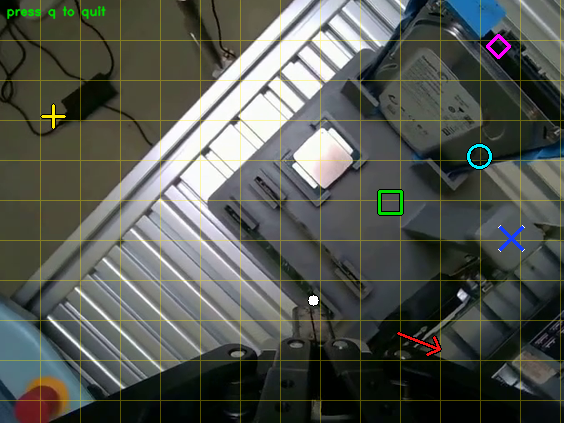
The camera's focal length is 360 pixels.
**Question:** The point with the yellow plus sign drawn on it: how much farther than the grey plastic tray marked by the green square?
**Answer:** 0.863 metres more distance.

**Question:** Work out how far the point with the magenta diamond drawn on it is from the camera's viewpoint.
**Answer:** It's 0.178 metres away.

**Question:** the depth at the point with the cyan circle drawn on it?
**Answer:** It's 0.246 metres away.

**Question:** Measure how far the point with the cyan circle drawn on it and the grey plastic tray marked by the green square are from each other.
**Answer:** Looks like 0.094 metres.

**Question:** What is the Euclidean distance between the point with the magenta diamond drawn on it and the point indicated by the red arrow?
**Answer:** About 0.275 metres.

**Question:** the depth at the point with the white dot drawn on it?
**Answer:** Maybe 0.318 metres.

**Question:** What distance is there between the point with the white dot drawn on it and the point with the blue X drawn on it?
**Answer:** Around 0.172 metres, point to point.

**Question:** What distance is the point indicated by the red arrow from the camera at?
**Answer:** Estimated at 0.342 metres.

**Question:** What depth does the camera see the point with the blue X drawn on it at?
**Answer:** Depth: 0.190 metres.

